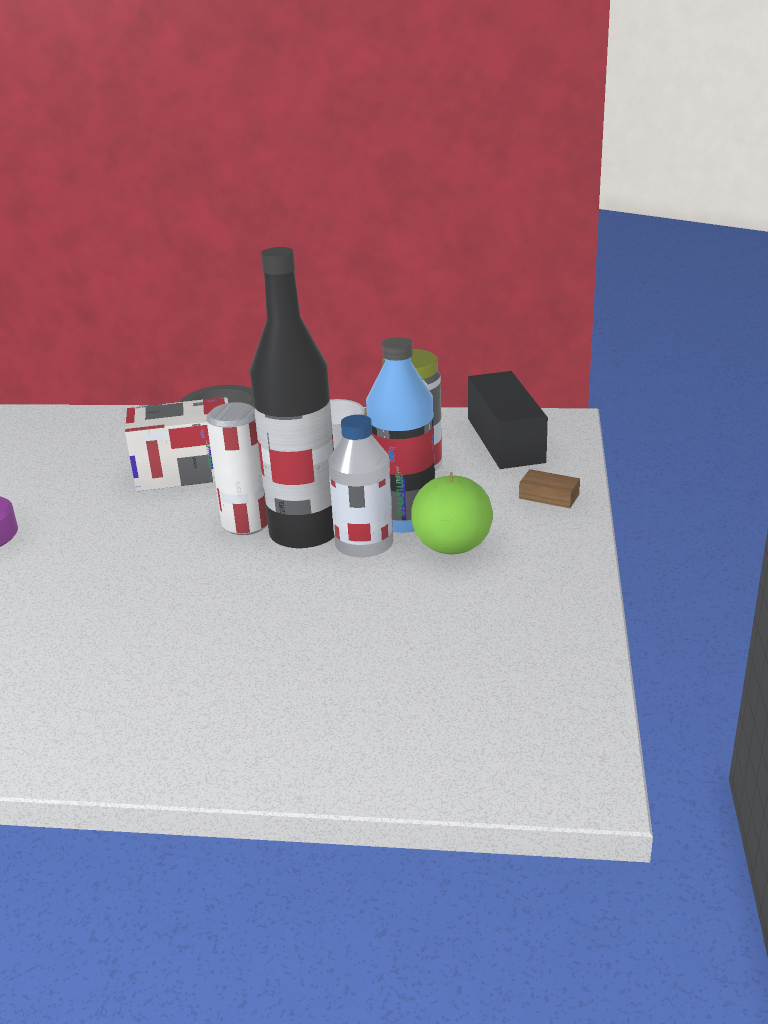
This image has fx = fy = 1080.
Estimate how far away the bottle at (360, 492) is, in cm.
111.8
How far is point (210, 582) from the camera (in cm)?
106.9
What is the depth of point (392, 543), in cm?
111.5
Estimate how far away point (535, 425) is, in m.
1.23
